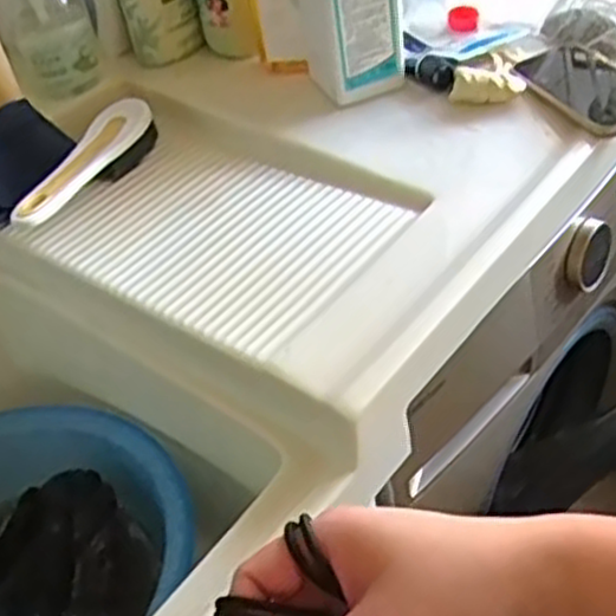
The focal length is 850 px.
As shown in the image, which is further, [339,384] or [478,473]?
[478,473]

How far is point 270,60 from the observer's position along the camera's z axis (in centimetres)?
85.3

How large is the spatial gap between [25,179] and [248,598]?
0.551 m

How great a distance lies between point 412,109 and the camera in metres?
0.787

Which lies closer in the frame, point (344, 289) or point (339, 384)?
point (339, 384)

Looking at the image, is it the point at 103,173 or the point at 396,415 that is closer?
the point at 396,415

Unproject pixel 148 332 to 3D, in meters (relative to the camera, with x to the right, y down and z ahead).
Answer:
(-0.123, 0.019, 0.672)

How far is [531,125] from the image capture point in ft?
2.434

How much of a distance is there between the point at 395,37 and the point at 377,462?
1.321 feet

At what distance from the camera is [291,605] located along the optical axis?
0.327m

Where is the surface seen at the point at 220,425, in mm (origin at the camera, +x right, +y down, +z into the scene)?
(-67, 91, 666)

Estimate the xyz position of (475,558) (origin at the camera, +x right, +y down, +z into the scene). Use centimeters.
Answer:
(6.1, 9.1, 30.3)

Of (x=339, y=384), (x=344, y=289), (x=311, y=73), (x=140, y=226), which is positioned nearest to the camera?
(x=339, y=384)

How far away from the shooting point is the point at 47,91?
857 millimetres

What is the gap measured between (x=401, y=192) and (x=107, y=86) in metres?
0.360

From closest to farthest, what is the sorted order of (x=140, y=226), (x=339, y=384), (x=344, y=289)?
(x=339, y=384), (x=344, y=289), (x=140, y=226)

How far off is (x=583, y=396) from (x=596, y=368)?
4.5cm

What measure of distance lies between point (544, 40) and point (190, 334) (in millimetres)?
477

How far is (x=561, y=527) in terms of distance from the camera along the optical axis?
1.013 ft

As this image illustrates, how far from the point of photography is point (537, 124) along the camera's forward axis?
2.431 feet

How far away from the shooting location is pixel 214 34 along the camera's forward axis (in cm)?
87.9

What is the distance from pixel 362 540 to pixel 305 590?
3.4cm

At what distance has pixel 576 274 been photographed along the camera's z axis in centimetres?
79.4
